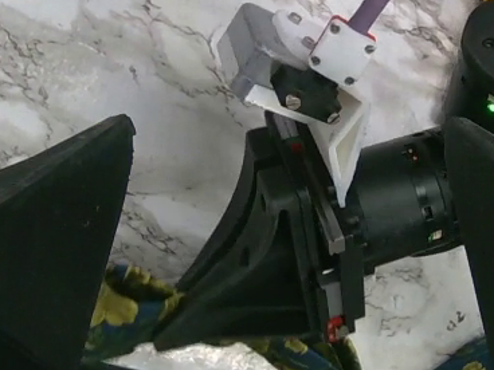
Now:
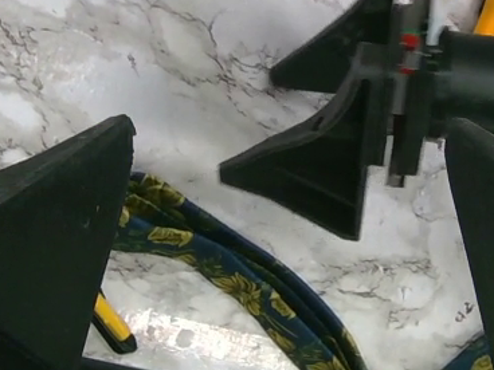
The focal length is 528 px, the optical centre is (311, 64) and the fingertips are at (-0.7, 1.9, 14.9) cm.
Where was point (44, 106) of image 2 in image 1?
[49, 115]
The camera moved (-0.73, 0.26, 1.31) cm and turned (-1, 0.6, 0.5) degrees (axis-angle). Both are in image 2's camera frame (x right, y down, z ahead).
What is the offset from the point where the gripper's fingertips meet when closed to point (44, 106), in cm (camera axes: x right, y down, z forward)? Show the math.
Match in image 1: (49, 115)
Lens distortion: small
Without the rotation = (49, 115) rotated by (1, -0.6, -0.5) degrees = (43, 108)
Shift in y = 108 - 106 = 2 px, too small to triangulate
Depth by eye: about 30.4 cm
Right of the camera: about -15.5 cm
Down from the camera: about 2.5 cm
From the fingertips = (right, down, depth) - fingertips = (-15.5, 2.5, 30.4) - (-0.7, 1.9, 14.9) = (-14.8, 0.6, 15.5) cm
Would closing now pinch that exact spot? no
